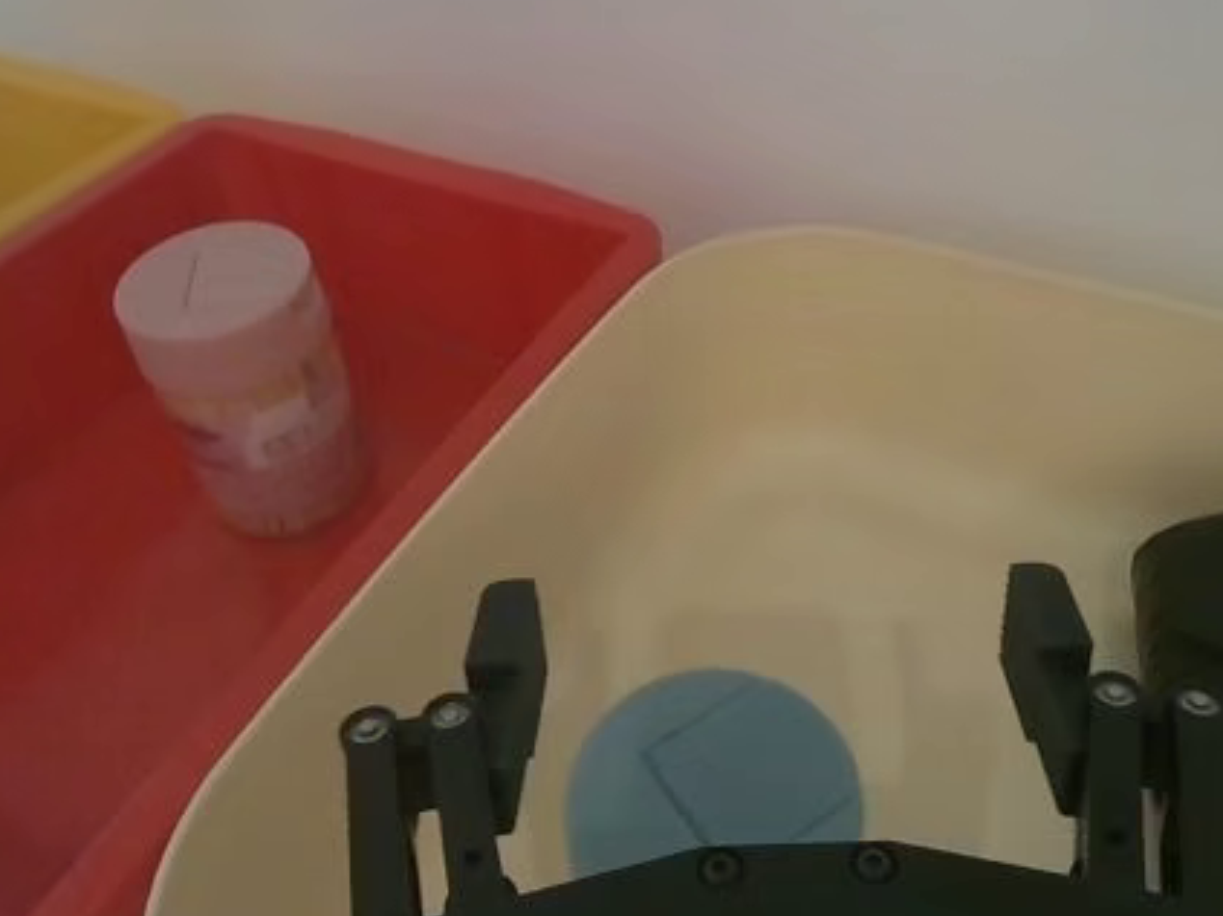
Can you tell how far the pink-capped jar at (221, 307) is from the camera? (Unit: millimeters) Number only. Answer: 274
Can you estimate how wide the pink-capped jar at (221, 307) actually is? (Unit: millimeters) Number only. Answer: 44
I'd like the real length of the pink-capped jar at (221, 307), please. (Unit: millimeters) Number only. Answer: 85
